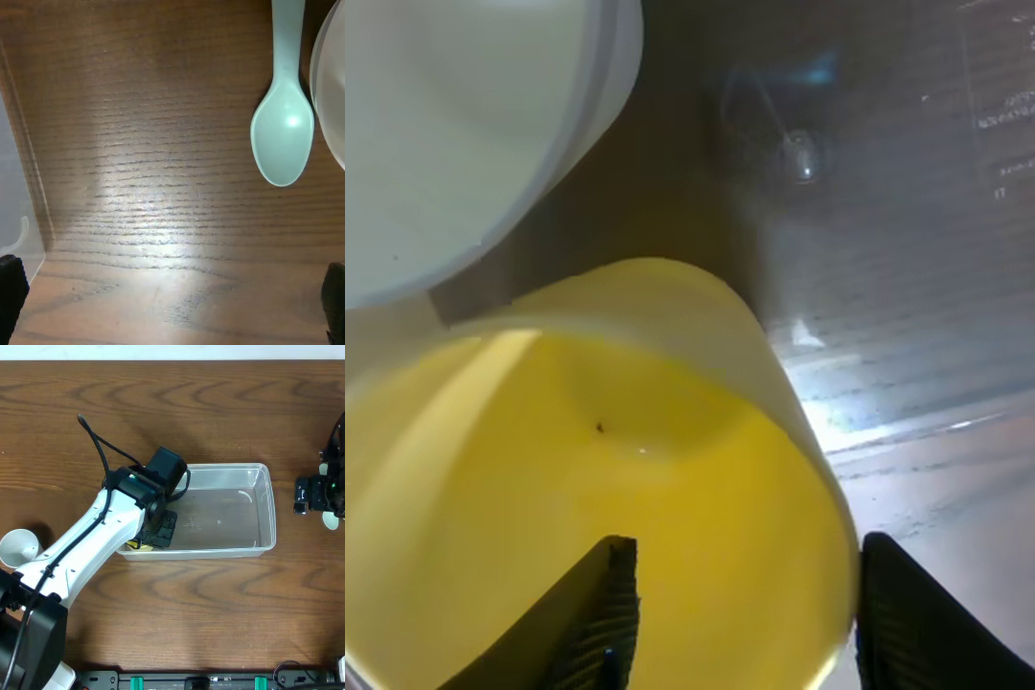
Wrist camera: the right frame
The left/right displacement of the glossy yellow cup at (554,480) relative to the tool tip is 0.040m to the left.
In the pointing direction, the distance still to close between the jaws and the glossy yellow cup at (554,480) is 0.046m.
